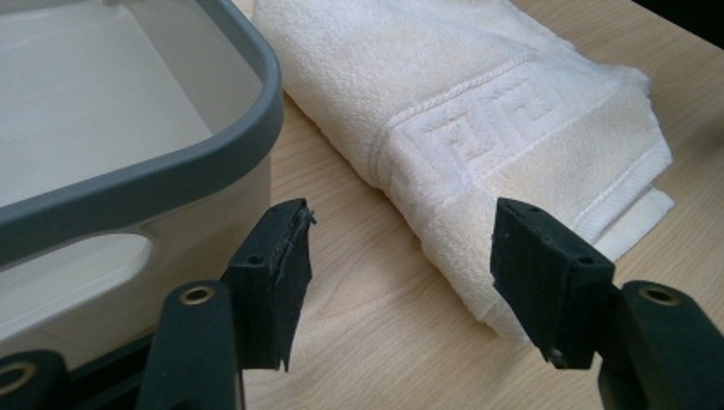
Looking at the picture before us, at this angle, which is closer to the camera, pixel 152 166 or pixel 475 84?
pixel 152 166

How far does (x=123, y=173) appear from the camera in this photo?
0.081 m

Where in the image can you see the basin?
(128, 161)

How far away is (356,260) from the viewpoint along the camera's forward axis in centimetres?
17.6

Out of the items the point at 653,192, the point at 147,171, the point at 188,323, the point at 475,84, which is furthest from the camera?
the point at 653,192

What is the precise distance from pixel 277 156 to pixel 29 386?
0.531 ft

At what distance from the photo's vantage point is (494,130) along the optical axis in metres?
0.173

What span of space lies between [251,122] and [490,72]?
139 millimetres

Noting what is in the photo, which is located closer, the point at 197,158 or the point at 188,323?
the point at 188,323

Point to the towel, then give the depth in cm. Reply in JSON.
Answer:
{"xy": [478, 120], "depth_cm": 17.3}

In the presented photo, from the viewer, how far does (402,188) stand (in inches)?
6.29

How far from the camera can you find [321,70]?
0.179 m

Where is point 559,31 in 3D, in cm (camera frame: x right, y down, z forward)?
(17.5, -15.4, 32.7)

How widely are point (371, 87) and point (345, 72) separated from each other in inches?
0.63

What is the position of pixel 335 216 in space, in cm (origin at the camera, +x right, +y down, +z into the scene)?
(-1.4, 0.5, 18.8)

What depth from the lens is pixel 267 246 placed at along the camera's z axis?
0.077 meters

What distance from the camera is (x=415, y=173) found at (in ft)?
0.502

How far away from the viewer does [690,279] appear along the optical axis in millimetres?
192

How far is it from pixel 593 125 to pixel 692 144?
13.3 centimetres
